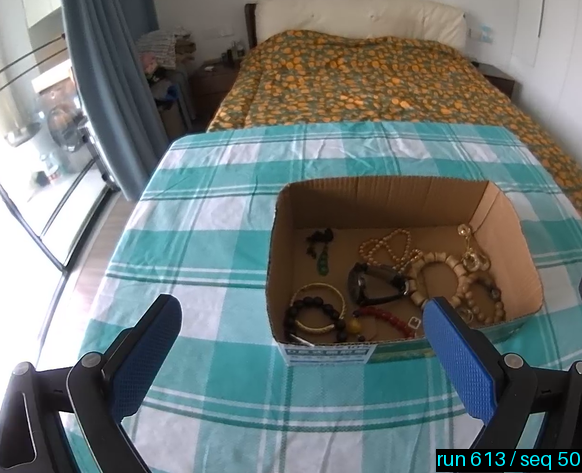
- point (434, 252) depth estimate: 35.3 cm
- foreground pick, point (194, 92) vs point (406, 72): Point (406, 72)
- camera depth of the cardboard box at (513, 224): 28.6 cm
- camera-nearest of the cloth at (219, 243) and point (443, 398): Point (443, 398)
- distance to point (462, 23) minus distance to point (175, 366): 123.5 cm
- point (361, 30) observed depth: 168.7 cm
